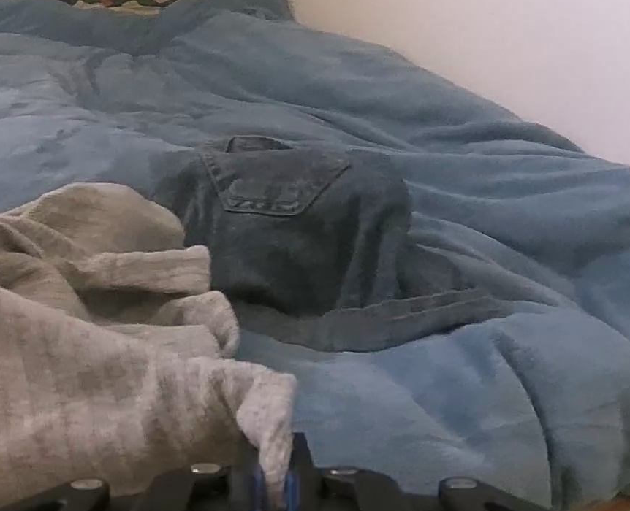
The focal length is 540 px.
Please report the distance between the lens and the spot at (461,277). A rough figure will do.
Looks like 14 inches.
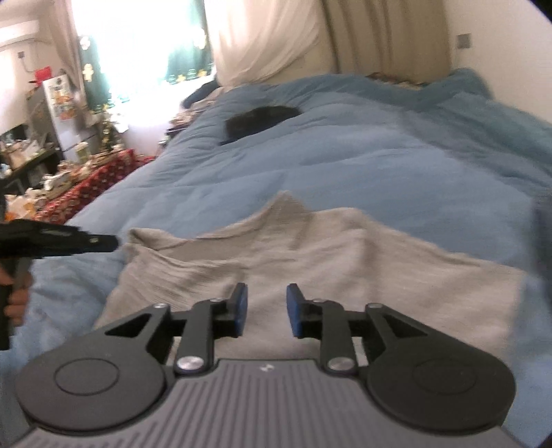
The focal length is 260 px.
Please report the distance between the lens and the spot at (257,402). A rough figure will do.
Looks like 2 inches.
